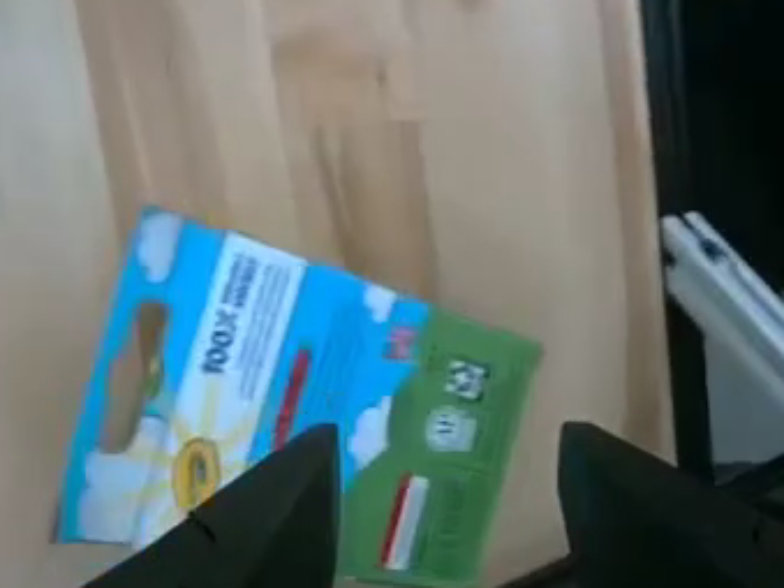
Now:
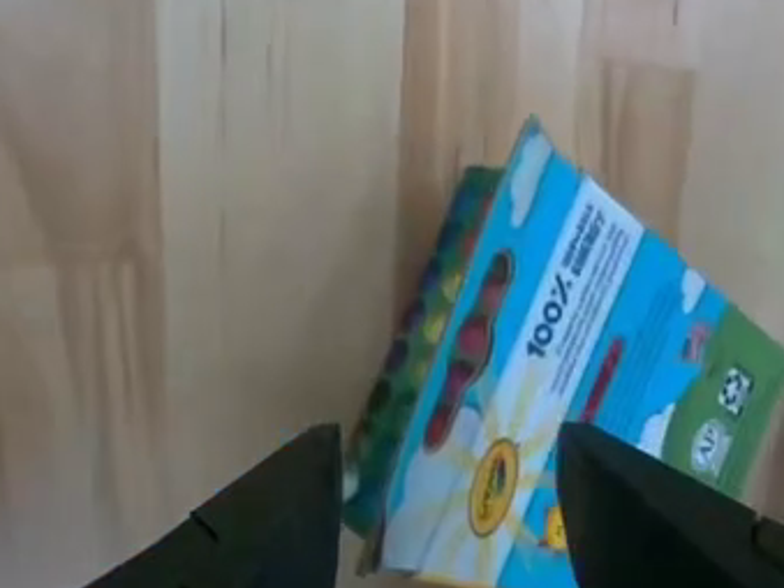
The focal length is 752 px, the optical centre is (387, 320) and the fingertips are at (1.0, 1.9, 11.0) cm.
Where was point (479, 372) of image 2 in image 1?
[153, 391]
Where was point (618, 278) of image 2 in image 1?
[287, 305]
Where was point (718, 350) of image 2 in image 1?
[431, 348]
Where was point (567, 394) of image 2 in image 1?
[258, 399]
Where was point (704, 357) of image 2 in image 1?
[416, 355]
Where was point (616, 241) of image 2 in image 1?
[276, 277]
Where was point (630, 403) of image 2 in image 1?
[335, 400]
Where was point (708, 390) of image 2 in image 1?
[431, 381]
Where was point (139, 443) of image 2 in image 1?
out of view
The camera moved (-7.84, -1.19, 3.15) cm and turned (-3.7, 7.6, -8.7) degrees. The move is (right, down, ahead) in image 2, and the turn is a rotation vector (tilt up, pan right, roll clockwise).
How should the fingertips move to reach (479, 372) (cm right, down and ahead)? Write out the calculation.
In image 1: (153, 391)
Lens distortion: small
With the camera's turn undone = (153, 391) rotated by (3.7, -7.6, 8.7) degrees = (34, 299)
Parallax in x = 34 − 479 = -445 px
Pixels from centre = 34 − 387 = -353 px
Depth = (focal length × move right − pixels from centre × move ahead) ÷ parallax = (752 × (-7.84) − (-353) × 3.15) ÷ (-445) = (-5895.68 − (-1111.95)) ÷ (-445) = -4783.73 ÷ (-445) = 10.7 cm
Right of the camera = (x − centre x) × depth ÷ focal length = (479 − 387) × 10.7 ÷ 752 = 1.3 cm
Down from the camera = (y − centre y) × depth ÷ focal length = (372 − 320) × 10.7 ÷ 752 = 0.7 cm
Offset = (right, down, depth) − fingertips = (1.3, 0.7, 10.7) − (1.0, 1.9, 11.0) = (0.3, -1.2, -0.3) cm
Between the fingers? maybe
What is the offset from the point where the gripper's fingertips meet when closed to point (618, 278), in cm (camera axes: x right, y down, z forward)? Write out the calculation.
In image 1: (287, 305)
Lens distortion: small
With the camera's turn undone = (287, 305) rotated by (3.7, -7.6, 8.7) degrees = (190, 232)
Parallax in x = 190 − 618 = -428 px
Pixels from centre = 190 − 387 = -197 px
Depth = (focal length × move right − pixels from centre × move ahead) ÷ parallax = (752 × (-7.84) − (-197) × 3.15) ÷ (-428) = (-5895.68 − (-620.55)) ÷ (-428) = -5275.13 ÷ (-428) = 12.3 cm
Right of the camera = (x − centre x) × depth ÷ focal length = (618 − 387) × 12.3 ÷ 752 = 3.8 cm
Down from the camera = (y − centre y) × depth ÷ focal length = (278 − 320) × 12.3 ÷ 752 = -0.7 cm
Offset = (right, down, depth) − fingertips = (3.8, -0.7, 12.3) − (1.0, 1.9, 11.0) = (2.8, -2.6, 1.3) cm
Between the fingers? no
